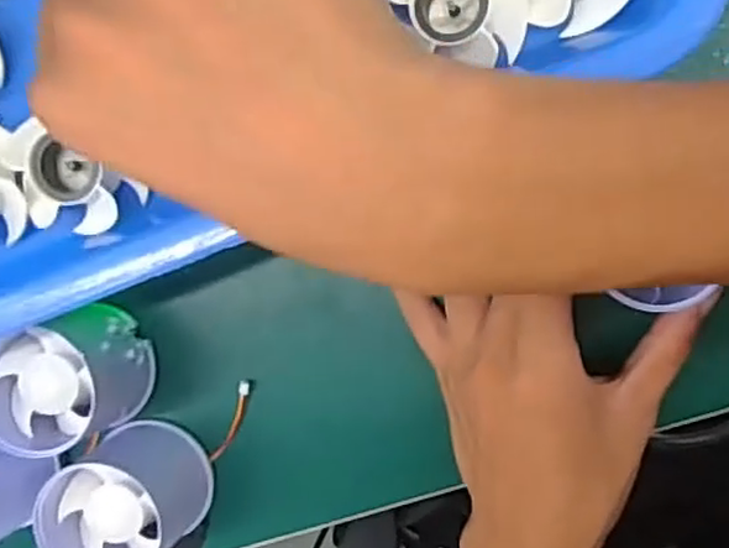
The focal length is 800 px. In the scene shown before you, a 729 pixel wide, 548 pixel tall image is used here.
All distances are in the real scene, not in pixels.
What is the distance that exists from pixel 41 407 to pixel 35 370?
15mm

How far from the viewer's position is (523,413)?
0.922 feet

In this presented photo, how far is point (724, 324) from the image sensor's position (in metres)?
0.34

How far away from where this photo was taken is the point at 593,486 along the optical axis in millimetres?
286

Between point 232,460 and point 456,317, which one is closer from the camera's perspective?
point 456,317

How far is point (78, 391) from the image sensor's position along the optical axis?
326 mm

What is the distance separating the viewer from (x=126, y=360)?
0.34 meters

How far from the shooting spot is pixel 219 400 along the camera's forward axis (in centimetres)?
36.3

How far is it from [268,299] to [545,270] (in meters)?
0.20

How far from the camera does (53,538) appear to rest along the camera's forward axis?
12.86 inches

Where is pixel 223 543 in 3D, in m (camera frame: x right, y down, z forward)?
(-0.064, 0.125, 0.373)

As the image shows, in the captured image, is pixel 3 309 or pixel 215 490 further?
pixel 215 490

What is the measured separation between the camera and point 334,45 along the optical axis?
0.564 feet

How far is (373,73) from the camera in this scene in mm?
172

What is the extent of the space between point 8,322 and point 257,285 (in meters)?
0.10

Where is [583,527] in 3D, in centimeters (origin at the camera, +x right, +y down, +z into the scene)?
(8.3, 9.6, 29.2)

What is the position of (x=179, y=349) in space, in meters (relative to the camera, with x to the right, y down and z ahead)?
(-0.080, 0.034, 0.363)

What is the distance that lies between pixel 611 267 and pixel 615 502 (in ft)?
0.51

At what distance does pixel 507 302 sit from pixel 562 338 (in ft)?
0.08

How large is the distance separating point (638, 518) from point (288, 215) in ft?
1.11

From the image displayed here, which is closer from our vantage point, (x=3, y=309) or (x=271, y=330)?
(x=3, y=309)
